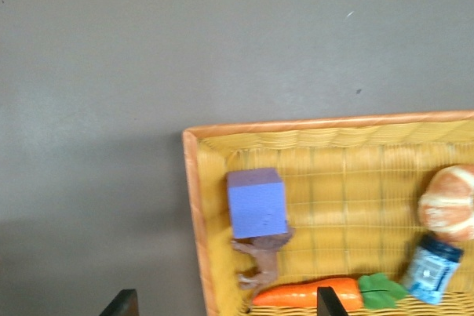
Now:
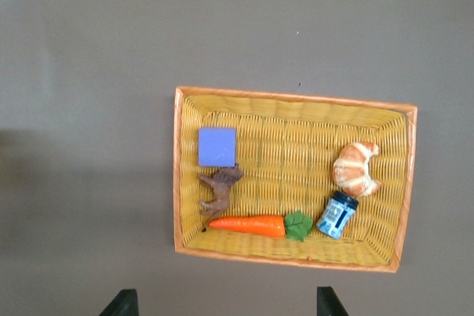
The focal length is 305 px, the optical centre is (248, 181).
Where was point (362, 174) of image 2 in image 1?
[470, 214]
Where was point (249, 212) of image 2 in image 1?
[306, 276]
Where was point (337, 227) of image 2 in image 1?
[437, 291]
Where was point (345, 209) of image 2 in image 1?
[447, 265]
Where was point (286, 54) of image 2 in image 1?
[336, 49]
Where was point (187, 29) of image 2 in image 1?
[184, 31]
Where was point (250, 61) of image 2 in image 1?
[283, 67]
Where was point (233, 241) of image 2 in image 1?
out of view
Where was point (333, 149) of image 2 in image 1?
[416, 177]
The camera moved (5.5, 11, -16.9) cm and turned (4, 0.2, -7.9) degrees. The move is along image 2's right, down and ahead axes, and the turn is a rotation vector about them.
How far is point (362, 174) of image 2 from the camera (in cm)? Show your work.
In image 1: (470, 214)
Lens distortion: small
Corrected for the turn = (470, 214) rotated by (-4, -0.2, 7.9) degrees = (463, 266)
Parallax in x = 463 - 362 = 101 px
Pixels from centre = 463 - 248 = 215 px
Depth = (focal length * move right - pixels from centre * move ahead) / parallax = (305 * 5.5 - 215 * (-16.9)) / 101 = (1677.5 - (-3633.5)) / 101 = 5311 / 101 = 52.6 cm
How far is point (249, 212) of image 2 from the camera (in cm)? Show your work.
In image 1: (306, 276)
Lens distortion: small
Corrected for the turn = (306, 276) rotated by (-4, -0.2, 7.9) degrees = (291, 307)
Parallax in y = 307 - 212 = 95 px
Pixels from centre = 307 - 181 = 126 px
Depth = (focal length * move down - pixels from centre * move ahead) / parallax = (305 * 11 - 126 * (-16.9)) / 95 = (3355 - (-2129.4)) / 95 = 5484.4 / 95 = 57.7 cm
